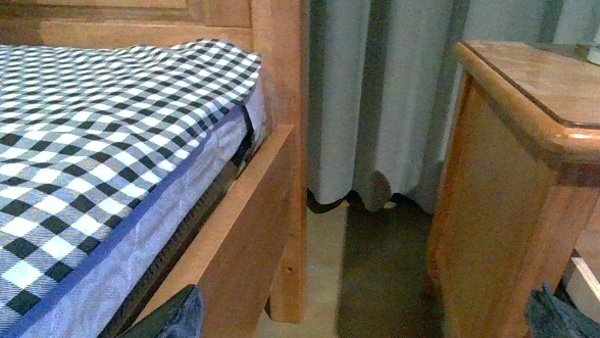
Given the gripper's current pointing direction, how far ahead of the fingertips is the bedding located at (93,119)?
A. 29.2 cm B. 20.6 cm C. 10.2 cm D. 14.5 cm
B
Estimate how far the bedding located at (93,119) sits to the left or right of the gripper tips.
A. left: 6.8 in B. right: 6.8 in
A
